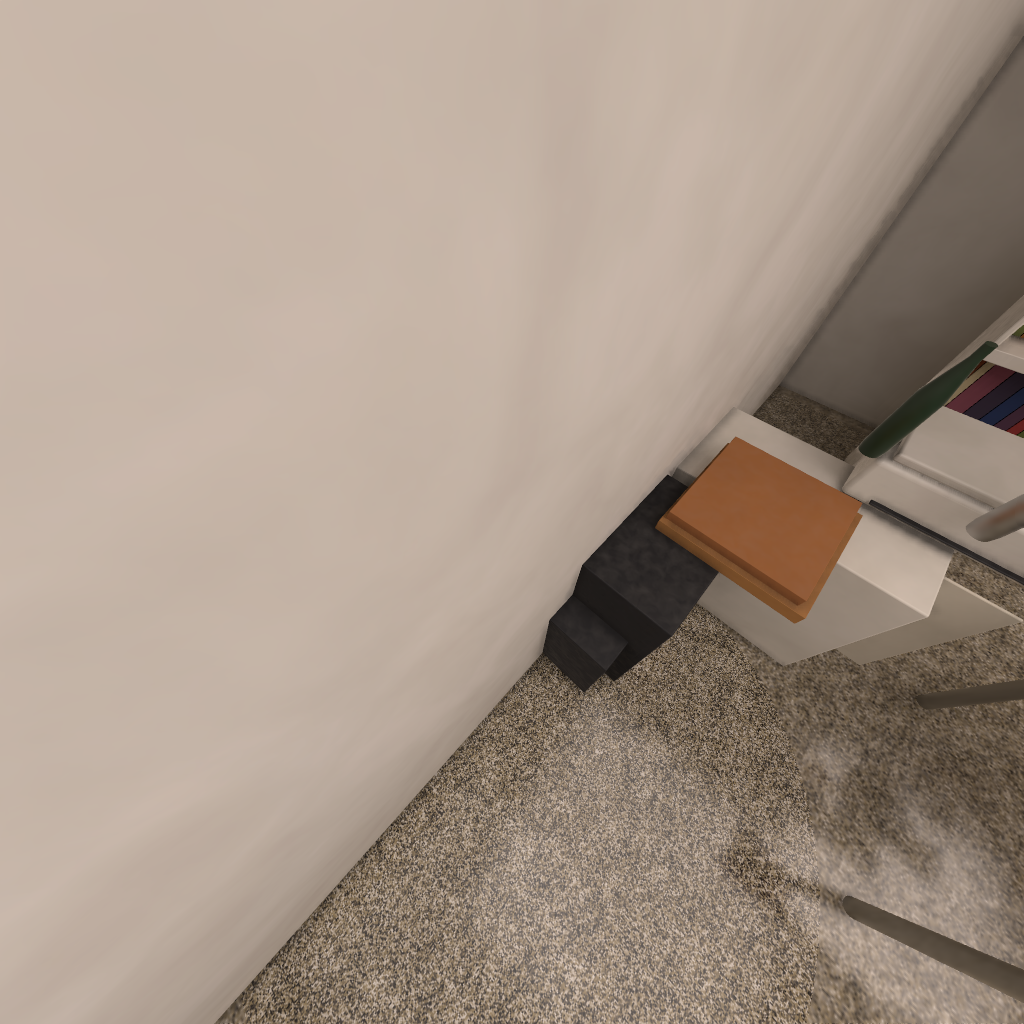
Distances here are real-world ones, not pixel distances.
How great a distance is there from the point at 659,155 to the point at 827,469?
1.540 meters

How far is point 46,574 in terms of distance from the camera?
0.174 metres

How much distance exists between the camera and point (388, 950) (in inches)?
50.18

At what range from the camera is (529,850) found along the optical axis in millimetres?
1406

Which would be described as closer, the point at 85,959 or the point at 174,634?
the point at 174,634

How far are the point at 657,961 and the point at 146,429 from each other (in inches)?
77.95

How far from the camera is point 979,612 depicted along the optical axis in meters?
1.210

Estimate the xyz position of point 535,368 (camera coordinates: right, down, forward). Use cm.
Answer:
(2.3, -13.9, 36.4)

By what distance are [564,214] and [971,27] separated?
4.443ft

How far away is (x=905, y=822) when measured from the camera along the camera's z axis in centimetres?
143.0

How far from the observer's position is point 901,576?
1.184m

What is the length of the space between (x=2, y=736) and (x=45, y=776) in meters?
0.059

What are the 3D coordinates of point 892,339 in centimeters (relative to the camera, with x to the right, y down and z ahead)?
(222.6, -100.9, 220.4)

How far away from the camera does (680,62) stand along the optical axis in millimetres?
271

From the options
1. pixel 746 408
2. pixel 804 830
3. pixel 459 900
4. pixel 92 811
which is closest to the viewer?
pixel 92 811

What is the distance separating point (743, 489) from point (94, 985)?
159.4 cm

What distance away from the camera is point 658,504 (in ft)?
4.262

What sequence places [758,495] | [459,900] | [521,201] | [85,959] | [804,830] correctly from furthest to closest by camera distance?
1. [804,830]
2. [459,900]
3. [758,495]
4. [85,959]
5. [521,201]

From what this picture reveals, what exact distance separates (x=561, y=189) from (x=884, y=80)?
2.654 ft

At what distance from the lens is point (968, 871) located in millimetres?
1353

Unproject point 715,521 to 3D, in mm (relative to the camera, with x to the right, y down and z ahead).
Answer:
(623, 29, 1154)

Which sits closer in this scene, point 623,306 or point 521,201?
point 521,201

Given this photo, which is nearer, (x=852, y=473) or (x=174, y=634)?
(x=174, y=634)
